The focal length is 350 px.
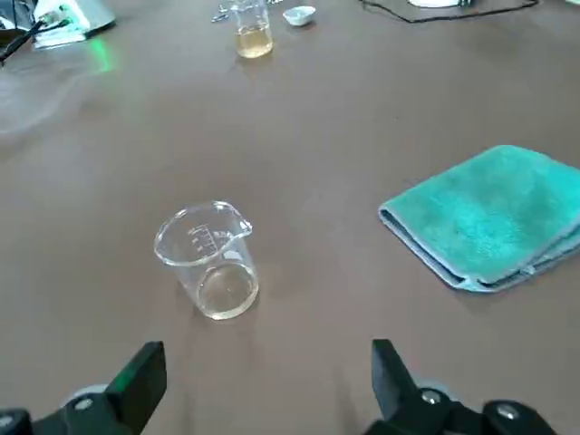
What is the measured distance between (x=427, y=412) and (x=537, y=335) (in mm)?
180

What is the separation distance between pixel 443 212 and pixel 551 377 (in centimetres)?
13.4

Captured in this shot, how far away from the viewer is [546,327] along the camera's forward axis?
222 mm

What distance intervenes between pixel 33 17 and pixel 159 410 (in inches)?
46.25

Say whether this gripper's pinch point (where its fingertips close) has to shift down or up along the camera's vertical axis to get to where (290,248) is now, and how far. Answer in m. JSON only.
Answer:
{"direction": "up", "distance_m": 0.029}

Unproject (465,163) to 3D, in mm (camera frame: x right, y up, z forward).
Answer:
(163, 52, 327)

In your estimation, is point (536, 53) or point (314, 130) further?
point (536, 53)

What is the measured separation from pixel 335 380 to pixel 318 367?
0.54 inches

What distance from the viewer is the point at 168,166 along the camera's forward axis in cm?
43.5

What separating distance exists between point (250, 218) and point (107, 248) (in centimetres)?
14.5

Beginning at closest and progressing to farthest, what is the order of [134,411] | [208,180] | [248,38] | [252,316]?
1. [134,411]
2. [252,316]
3. [208,180]
4. [248,38]

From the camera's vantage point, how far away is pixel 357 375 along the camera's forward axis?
0.221 metres

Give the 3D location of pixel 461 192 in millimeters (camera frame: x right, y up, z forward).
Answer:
(147, 23, 301)

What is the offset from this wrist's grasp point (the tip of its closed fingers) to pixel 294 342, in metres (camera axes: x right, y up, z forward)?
(0.010, -0.031, 0.089)

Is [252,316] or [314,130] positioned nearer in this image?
[252,316]

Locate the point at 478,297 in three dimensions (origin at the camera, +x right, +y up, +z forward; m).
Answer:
(0.131, -0.055, 0.245)

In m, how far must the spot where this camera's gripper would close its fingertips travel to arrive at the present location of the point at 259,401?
0.089

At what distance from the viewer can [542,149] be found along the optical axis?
342 mm

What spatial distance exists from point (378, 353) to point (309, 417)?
0.359ft

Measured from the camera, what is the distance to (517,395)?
0.652ft

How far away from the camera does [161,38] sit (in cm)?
86.1

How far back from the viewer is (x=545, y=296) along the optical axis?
0.237m

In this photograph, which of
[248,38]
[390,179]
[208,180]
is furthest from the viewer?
[248,38]

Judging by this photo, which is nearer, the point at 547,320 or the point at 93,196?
the point at 547,320

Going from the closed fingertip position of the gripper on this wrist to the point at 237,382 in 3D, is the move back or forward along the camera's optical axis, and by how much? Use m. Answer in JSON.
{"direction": "forward", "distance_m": 0.075}

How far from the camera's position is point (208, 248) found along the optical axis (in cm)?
28.2

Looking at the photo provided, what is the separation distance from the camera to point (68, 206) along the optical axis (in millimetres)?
409
